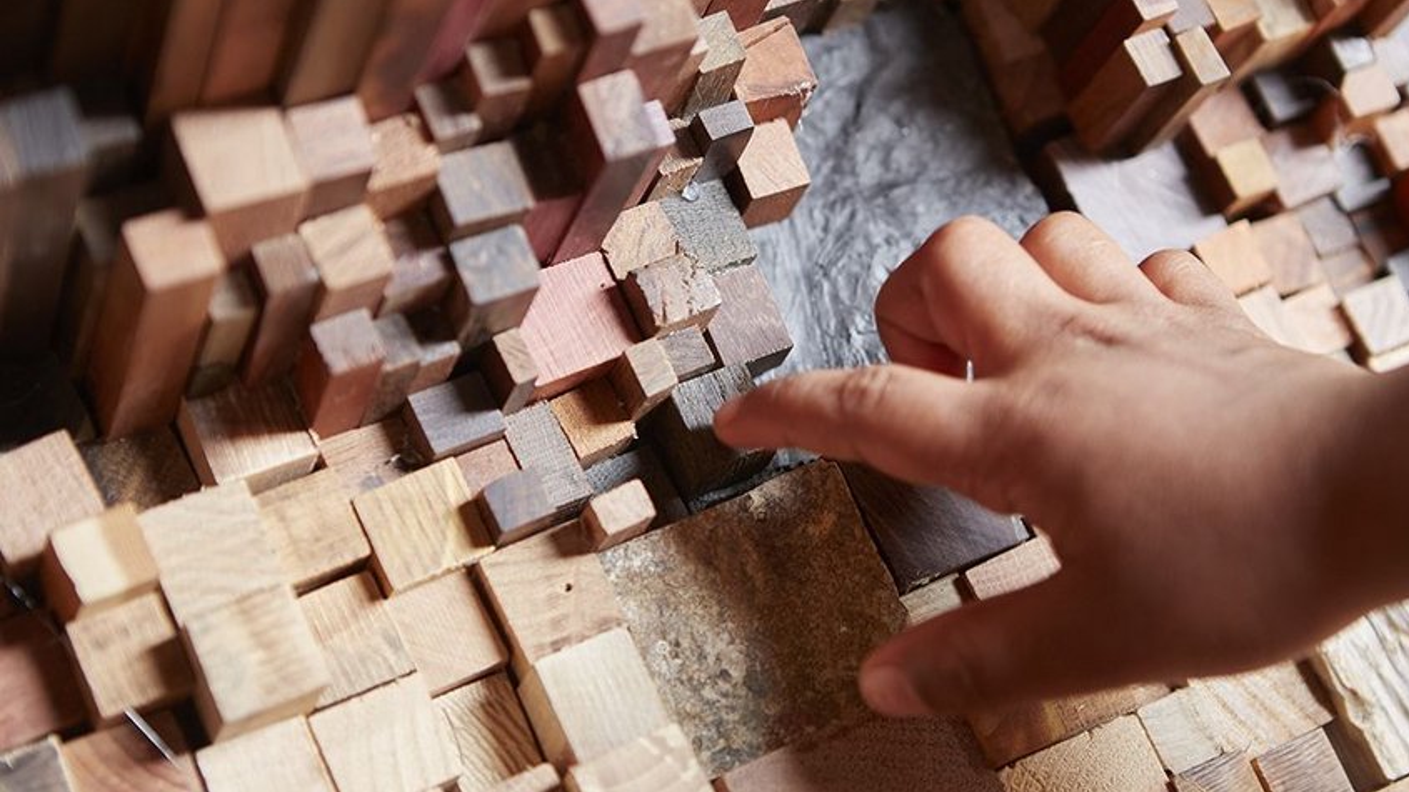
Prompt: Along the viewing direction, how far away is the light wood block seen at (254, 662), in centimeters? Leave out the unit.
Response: 58.3

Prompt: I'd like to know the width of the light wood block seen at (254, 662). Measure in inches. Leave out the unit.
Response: 1.4

